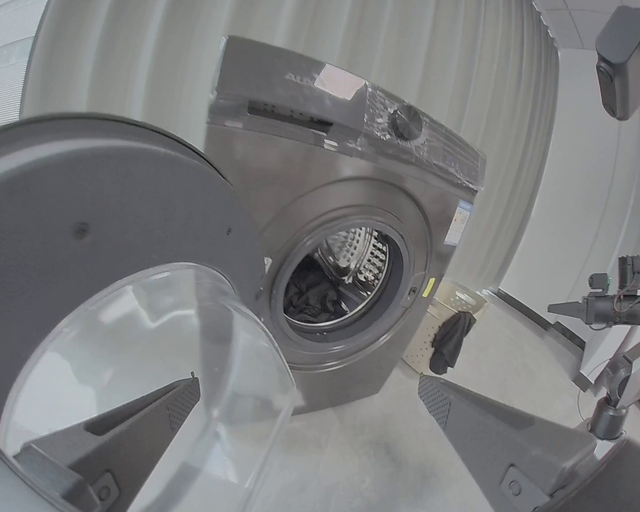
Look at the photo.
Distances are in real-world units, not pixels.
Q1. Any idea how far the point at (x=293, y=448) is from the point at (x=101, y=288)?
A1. 68.8 cm.

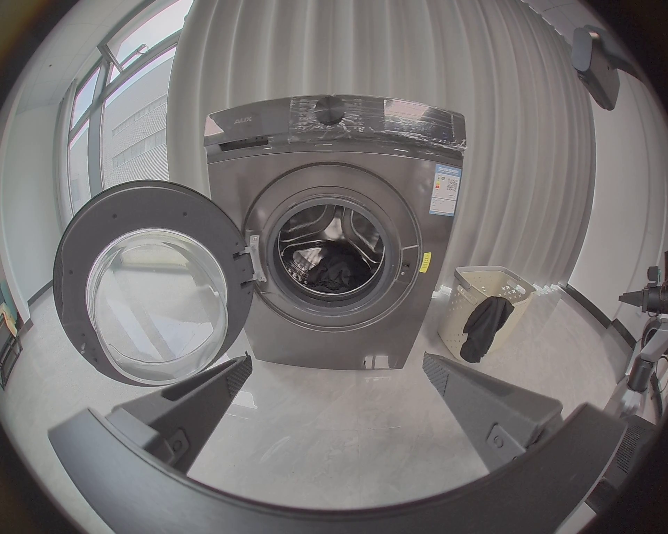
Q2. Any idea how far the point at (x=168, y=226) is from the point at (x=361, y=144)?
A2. 39.6 cm.

